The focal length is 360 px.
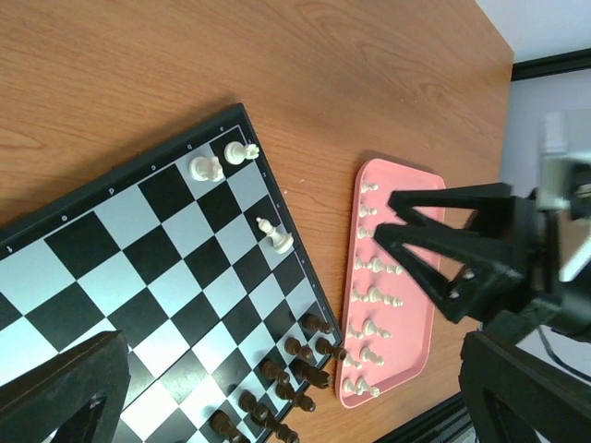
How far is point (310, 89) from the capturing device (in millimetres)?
364

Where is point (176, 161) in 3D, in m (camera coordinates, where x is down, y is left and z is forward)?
(-0.044, 0.083, 0.258)

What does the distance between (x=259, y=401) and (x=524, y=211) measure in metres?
0.268

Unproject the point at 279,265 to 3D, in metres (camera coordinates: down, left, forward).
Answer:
(0.039, 0.012, 0.335)

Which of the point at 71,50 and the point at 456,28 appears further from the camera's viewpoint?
the point at 456,28

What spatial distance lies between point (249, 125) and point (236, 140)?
0.065ft

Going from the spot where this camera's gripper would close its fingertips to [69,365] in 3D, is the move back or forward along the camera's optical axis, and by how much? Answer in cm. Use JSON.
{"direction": "back", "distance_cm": 2.3}

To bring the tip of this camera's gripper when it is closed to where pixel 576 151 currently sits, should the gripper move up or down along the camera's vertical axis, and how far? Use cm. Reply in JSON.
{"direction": "up", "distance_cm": 6.7}

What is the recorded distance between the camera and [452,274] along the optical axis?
63.2 cm

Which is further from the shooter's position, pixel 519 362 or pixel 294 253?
pixel 294 253

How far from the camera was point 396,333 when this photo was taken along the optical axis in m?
0.517

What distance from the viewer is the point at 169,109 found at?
0.878 ft

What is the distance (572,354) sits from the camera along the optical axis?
69.1 centimetres

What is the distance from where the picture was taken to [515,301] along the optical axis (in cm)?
19.7

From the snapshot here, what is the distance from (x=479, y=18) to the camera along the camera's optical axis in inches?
24.43

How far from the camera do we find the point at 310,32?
0.357 metres

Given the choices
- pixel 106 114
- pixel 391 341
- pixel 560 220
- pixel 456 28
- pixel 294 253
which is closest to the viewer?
pixel 560 220

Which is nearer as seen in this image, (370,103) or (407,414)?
(370,103)

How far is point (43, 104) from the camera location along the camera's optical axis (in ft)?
0.707

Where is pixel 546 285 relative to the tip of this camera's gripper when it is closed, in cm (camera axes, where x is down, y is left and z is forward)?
(-0.1, -13.3, 9.3)

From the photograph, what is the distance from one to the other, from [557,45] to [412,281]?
1.904 feet

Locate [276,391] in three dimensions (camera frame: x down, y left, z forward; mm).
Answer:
(162, 15, 345)

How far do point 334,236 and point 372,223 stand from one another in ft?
0.227

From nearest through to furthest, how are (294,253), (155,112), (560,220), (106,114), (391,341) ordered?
1. (560,220)
2. (106,114)
3. (155,112)
4. (294,253)
5. (391,341)

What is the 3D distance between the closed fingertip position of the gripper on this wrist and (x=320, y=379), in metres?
0.272

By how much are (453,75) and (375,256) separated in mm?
337
